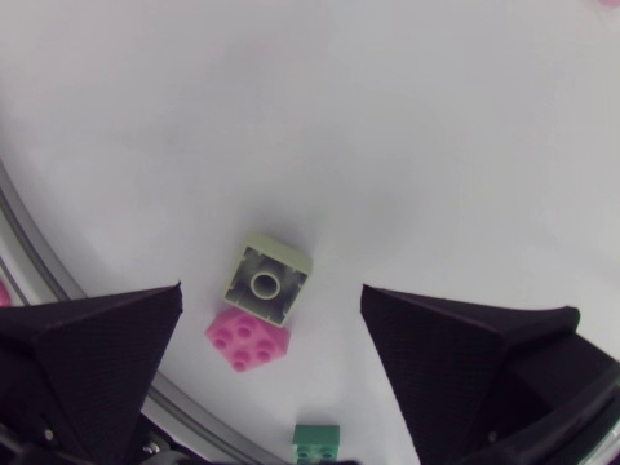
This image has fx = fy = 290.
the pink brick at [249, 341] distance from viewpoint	5.4 inches
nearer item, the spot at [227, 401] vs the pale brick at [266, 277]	The pale brick at [266, 277]
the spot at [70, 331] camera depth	1.5 inches
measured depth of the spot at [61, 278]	6.0 inches
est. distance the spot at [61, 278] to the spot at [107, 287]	1.7 inches
